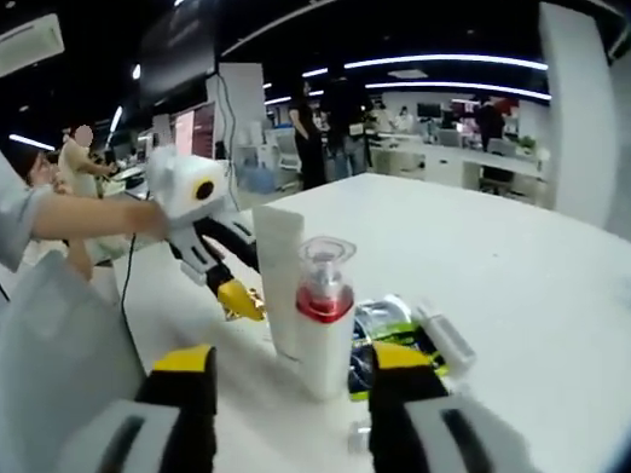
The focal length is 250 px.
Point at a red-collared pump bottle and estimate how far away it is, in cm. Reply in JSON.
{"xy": [325, 294], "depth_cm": 17.3}
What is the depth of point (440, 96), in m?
3.90
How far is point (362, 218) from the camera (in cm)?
66.0
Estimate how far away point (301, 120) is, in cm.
269.1
